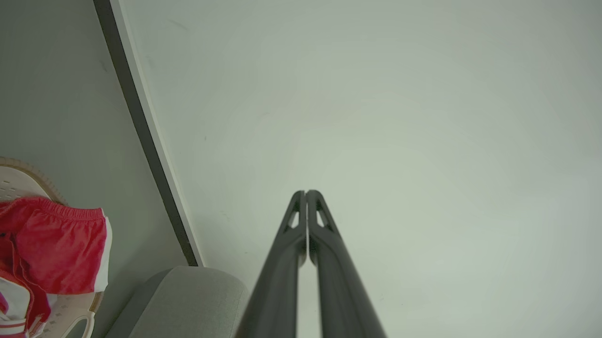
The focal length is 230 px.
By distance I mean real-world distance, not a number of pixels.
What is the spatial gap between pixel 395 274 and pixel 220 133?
0.865 meters

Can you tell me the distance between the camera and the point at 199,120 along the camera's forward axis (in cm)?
63.8

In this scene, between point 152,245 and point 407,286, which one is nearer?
point 152,245

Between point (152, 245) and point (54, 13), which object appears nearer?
point (54, 13)

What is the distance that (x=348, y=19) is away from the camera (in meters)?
0.505

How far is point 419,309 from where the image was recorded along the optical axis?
41.83 inches

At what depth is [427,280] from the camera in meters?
0.948

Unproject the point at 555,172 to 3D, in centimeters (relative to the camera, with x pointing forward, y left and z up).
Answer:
(65.7, -76.8, 2.0)

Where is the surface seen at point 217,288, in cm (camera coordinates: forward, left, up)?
(62.9, 23.4, -30.7)

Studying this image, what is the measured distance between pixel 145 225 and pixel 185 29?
57.1 centimetres

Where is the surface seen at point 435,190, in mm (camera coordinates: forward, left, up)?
(725, -428, -38)

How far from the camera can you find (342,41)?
0.527m

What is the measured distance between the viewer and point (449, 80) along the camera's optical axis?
55.7cm

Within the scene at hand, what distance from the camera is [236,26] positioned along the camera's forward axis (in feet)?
1.706

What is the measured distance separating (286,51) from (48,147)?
533 millimetres

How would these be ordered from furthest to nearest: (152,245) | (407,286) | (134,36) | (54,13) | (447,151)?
1. (407,286)
2. (152,245)
3. (447,151)
4. (134,36)
5. (54,13)

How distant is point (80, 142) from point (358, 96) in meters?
0.662

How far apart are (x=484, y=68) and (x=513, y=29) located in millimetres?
94

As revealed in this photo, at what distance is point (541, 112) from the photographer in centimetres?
57.7

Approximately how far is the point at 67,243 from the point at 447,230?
3.247 ft

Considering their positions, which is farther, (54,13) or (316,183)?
(316,183)

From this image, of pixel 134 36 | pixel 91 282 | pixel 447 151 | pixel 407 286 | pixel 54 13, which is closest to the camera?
pixel 91 282

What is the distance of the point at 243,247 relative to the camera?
895 mm
